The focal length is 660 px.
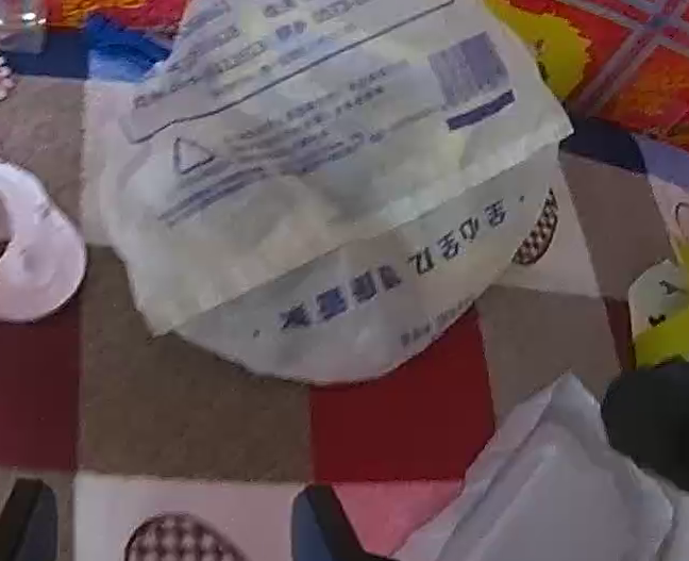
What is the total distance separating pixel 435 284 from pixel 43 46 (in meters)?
0.17

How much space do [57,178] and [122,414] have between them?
0.08m

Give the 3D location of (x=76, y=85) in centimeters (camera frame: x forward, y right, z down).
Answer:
(21.4, -9.3, -7.2)

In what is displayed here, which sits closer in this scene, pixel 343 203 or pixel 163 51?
pixel 343 203

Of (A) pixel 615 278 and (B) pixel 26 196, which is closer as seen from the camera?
(B) pixel 26 196

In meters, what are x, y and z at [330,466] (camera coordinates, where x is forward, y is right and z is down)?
(0.183, -0.003, 0.053)

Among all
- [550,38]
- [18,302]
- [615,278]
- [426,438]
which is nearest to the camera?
[18,302]

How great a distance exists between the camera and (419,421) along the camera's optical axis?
0.652ft

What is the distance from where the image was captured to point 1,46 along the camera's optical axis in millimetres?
214

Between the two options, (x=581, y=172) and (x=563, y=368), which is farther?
(x=581, y=172)

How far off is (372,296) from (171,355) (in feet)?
0.20

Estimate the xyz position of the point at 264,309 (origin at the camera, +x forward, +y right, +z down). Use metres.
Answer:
(0.185, -0.023, 0.008)

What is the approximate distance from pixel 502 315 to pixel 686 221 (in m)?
0.15

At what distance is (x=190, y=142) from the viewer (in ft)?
0.62

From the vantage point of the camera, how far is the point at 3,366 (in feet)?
0.54

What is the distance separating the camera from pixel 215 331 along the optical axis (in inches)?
7.26

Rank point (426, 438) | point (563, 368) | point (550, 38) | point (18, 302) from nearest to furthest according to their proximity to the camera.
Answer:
point (18, 302), point (426, 438), point (563, 368), point (550, 38)

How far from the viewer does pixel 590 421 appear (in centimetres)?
20.3

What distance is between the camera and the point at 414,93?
0.21m

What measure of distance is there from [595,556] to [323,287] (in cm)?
12.5

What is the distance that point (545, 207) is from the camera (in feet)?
0.84

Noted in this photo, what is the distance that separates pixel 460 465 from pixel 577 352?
68 millimetres

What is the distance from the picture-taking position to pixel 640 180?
296 millimetres
